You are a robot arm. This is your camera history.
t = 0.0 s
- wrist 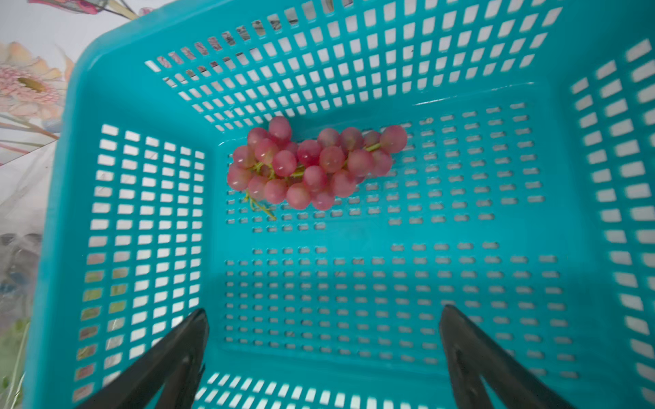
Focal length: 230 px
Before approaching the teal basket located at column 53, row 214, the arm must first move 16.4 cm left and 1.6 cm up.
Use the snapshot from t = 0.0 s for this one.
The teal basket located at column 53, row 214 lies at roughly 13.9 cm from the camera.
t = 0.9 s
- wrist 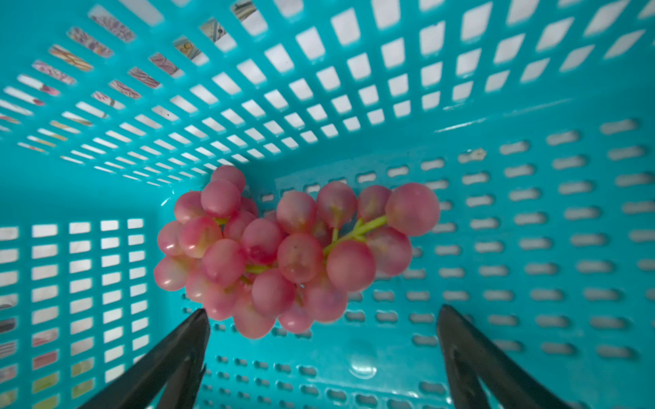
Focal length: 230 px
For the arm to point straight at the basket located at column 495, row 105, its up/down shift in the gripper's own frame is 7.7 cm up.
